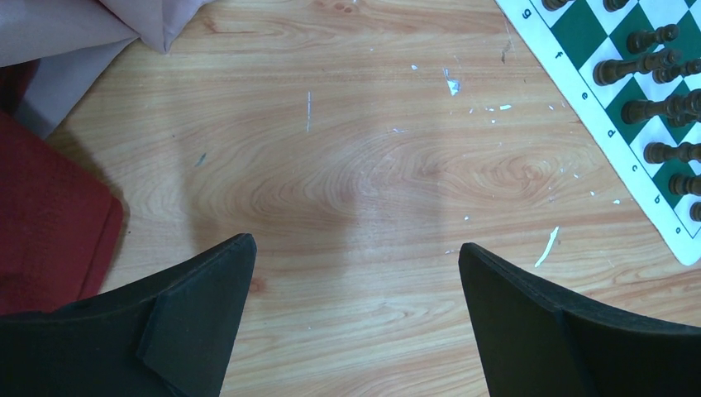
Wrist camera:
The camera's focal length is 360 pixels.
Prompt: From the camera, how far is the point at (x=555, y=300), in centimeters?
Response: approximately 8.4cm

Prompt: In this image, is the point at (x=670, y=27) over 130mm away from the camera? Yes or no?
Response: yes

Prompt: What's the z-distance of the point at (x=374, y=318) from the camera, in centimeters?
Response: approximately 22.9cm

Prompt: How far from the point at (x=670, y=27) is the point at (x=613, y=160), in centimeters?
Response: approximately 9.2cm

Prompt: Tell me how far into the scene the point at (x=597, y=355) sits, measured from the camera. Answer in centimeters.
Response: approximately 6.3cm

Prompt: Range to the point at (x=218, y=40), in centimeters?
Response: approximately 18.8cm

